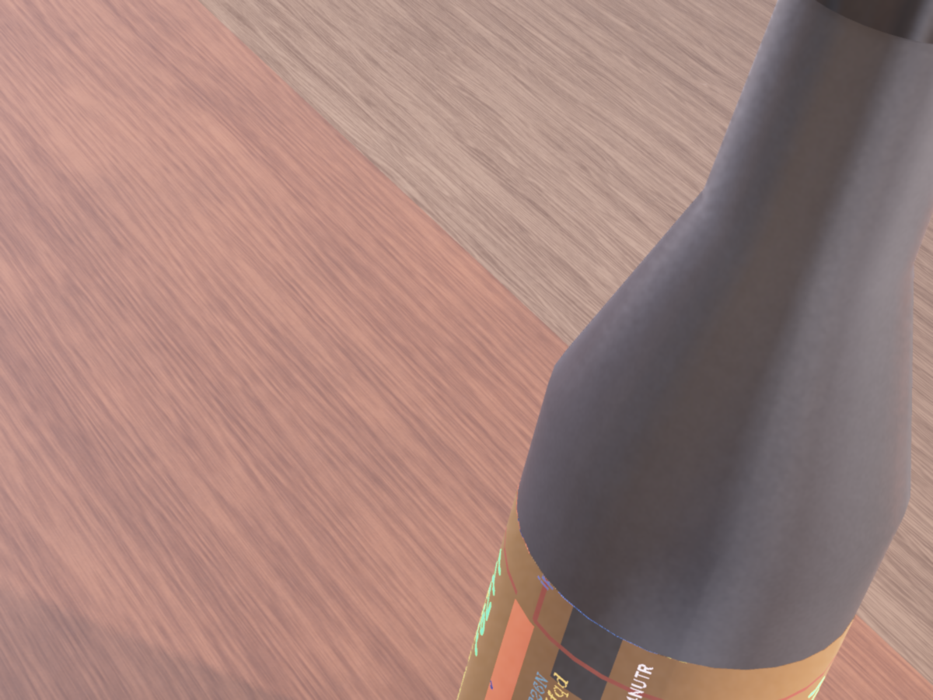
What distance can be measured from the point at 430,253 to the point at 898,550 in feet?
3.604

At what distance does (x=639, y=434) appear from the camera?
225mm

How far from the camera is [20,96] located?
1.825ft

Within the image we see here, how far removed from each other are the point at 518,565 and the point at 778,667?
0.146 feet

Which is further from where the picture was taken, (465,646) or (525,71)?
(525,71)

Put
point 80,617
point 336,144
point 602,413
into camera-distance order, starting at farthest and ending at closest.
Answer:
point 336,144 > point 80,617 > point 602,413

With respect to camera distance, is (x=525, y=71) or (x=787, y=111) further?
(x=525, y=71)

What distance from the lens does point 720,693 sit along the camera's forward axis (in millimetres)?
240

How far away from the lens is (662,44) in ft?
7.746

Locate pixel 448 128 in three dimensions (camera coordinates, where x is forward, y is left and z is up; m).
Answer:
(2.015, 0.024, 0.290)

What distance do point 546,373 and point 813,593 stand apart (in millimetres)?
257

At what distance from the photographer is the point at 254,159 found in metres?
0.553

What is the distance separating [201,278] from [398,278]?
65 millimetres

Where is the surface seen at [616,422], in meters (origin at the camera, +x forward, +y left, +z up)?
(0.227, -0.022, -0.011)

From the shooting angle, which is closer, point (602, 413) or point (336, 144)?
point (602, 413)

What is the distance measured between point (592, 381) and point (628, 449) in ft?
0.044

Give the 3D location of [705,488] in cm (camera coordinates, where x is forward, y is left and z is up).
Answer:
(22.1, -3.4, -2.0)

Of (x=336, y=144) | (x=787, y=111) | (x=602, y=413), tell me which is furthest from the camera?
(x=336, y=144)

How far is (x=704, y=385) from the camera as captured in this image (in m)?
0.218

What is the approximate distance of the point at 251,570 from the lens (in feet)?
1.288

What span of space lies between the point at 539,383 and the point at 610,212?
1.464 meters

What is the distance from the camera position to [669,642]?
23.5 centimetres

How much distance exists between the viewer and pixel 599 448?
0.229 metres
